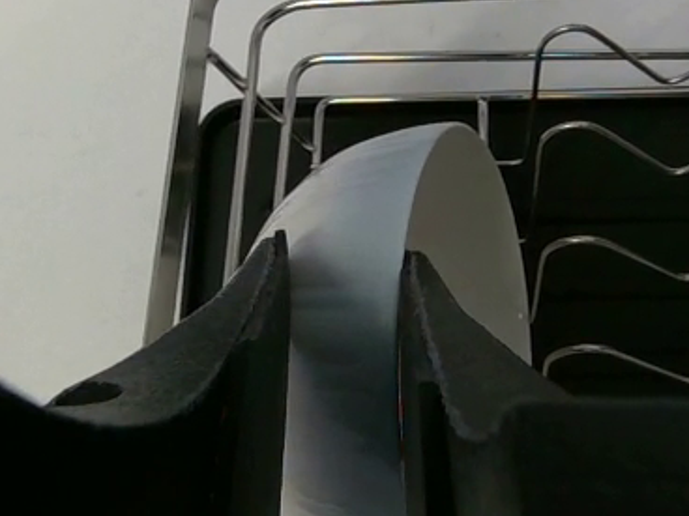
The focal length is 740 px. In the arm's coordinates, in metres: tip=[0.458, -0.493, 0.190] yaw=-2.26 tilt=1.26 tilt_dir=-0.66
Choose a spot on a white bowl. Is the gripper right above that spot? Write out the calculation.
White bowl: at (433, 210)
Where the gripper would land: (353, 263)
Gap right in the picture ≈ 0.016 m
Gap up in the picture ≈ 0.015 m
Picture right, in the arm's axes = (cos(yaw), sin(yaw)) = (cos(-2.26), sin(-2.26)) = (-0.636, -0.772)
Picture up, in the arm's axes = (-sin(yaw), cos(yaw)) = (0.772, -0.636)
Move = gap right · picture right + gap up · picture up = 0.016 · (-0.636, -0.772) + 0.015 · (0.772, -0.636) = (0.001, -0.022) m
Goal = tip + move = (0.458, -0.493) + (0.001, -0.022) = (0.459, -0.515) m
Length of the move = √(0.001² + (-0.022)²) = 0.022 m
Lined up (within 0.02 m)? 0.022 ≥ 0.02, so no
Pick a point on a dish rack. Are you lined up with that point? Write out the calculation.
Dish rack: at (201, 42)
Where the gripper would land: (353, 263)
Gap right in the picture ≈ -0.052 m
Gap up in the picture ≈ 0.077 m
Picture right, in the arm's axes = (cos(yaw), sin(yaw)) = (cos(-2.26), sin(-2.26)) = (-0.636, -0.772)
Picture up, in the arm's axes = (-sin(yaw), cos(yaw)) = (0.772, -0.636)
Move = gap right · picture right + gap up · picture up = -0.052 · (-0.636, -0.772) + 0.077 · (0.772, -0.636) = (0.093, -0.009) m
Goal = tip + move = (0.458, -0.493) + (0.093, -0.009) = (0.551, -0.502) m
Length of the move = √(0.093² + (-0.009)²) = 0.093 m
Lined up (within 0.02 m)? 0.093 ≥ 0.02, so no
